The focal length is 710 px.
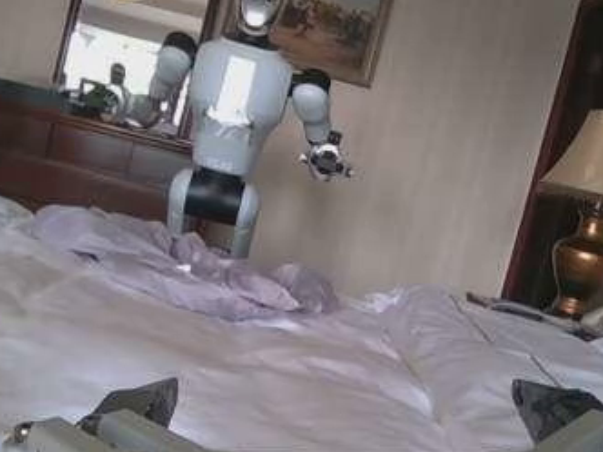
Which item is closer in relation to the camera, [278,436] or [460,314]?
[278,436]

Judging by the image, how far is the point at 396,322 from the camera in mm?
1400

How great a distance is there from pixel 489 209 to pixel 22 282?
3062mm

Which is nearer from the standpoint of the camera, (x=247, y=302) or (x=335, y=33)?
(x=247, y=302)

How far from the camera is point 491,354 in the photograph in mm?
987

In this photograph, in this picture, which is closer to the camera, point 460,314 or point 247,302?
point 247,302

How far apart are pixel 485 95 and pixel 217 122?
2064mm

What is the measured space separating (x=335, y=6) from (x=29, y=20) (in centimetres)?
151.3

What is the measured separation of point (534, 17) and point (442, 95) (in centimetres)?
62.8

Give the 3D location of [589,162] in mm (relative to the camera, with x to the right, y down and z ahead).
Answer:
(963, -213, 2359)

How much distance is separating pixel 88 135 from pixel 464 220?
6.292 feet

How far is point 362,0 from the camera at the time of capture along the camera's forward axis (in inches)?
141.79

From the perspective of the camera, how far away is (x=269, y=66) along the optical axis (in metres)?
2.031

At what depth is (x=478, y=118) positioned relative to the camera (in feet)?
12.089

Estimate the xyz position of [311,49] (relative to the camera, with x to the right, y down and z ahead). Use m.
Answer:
(0.053, -0.893, 3.612)

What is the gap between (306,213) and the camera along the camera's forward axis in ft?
12.114

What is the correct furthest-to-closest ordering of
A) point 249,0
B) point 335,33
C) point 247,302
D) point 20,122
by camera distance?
point 335,33 > point 20,122 > point 249,0 > point 247,302

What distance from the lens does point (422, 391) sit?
3.033 ft

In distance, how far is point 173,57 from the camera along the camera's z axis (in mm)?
2070

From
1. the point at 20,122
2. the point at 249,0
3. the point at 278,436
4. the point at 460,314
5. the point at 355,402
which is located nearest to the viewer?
the point at 278,436

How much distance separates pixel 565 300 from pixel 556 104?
1543 millimetres

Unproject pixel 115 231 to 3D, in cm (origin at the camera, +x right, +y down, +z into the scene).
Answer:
(-34.9, 1.0, 134.3)

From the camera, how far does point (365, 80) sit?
3.637 m
